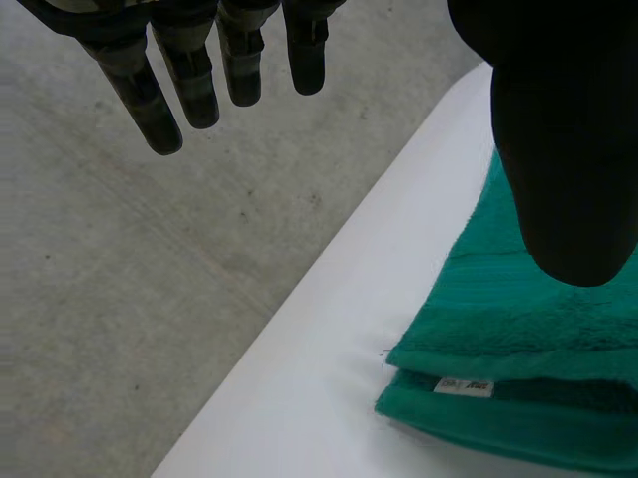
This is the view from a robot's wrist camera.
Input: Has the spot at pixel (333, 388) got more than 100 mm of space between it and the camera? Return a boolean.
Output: True
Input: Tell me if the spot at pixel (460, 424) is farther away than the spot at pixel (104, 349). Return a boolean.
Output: False
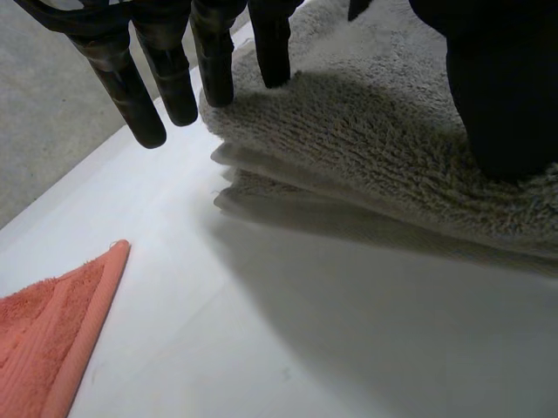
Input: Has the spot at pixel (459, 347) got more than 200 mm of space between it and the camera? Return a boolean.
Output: False
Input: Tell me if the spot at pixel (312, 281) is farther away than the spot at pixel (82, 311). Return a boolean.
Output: False
